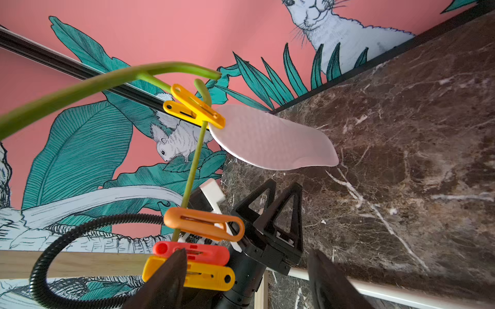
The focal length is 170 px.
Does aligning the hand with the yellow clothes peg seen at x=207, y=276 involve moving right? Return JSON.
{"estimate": false}

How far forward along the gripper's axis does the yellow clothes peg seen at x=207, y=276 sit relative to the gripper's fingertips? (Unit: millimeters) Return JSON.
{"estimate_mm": 9}

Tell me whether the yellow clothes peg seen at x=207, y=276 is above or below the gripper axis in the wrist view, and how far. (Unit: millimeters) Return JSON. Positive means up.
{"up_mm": -30}

